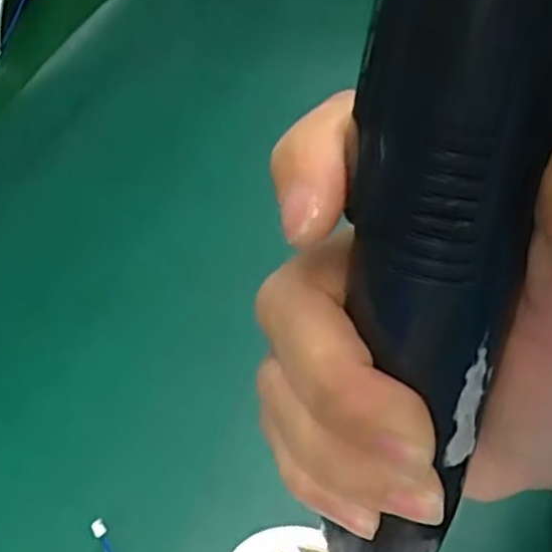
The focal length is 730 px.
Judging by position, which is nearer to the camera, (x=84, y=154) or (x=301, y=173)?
(x=301, y=173)

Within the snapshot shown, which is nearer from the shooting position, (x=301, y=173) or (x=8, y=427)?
(x=301, y=173)

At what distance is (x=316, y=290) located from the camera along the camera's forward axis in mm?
152

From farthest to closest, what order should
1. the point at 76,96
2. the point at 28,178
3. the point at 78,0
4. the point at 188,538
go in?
the point at 78,0 → the point at 76,96 → the point at 28,178 → the point at 188,538

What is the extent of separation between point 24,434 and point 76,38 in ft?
0.985

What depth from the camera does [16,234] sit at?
392 millimetres

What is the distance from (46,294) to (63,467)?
103 millimetres

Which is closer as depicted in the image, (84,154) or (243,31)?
(84,154)

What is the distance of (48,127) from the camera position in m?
0.453

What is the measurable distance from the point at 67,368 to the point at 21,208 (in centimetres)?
12.5

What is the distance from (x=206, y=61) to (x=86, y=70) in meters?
0.083

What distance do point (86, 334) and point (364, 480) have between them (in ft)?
0.712

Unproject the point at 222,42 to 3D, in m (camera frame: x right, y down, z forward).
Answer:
(-0.039, -0.171, 0.532)

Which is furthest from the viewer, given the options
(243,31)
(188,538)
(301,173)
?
(243,31)

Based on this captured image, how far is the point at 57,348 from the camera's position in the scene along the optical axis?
1.096 ft

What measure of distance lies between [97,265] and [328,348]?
0.255 m

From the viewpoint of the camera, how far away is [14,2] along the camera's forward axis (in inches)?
20.72

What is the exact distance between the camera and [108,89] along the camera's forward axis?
0.489 m

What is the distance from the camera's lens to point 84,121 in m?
0.471

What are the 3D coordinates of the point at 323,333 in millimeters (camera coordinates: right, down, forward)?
(10, 12, 147)

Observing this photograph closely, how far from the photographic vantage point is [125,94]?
0.487m

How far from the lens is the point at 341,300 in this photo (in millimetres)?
153

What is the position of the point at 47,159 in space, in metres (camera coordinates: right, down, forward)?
(-0.138, -0.071, 0.438)
